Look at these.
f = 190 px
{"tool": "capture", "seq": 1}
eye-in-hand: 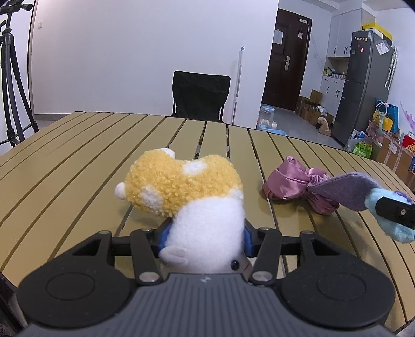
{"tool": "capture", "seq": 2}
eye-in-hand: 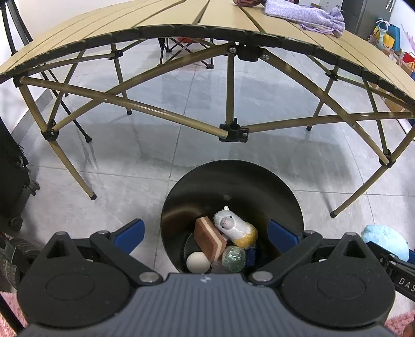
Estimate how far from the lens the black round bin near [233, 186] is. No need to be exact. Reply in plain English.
Estimated at 38 cm.
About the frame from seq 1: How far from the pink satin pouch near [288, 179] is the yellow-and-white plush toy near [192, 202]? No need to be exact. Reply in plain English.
Close to 16 cm.
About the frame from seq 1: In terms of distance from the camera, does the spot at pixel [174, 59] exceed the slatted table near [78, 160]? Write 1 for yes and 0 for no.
1
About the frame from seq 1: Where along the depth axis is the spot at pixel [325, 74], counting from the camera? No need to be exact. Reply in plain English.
Somewhere near 304 cm.
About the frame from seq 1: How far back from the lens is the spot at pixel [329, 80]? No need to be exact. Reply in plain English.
Approximately 292 cm.
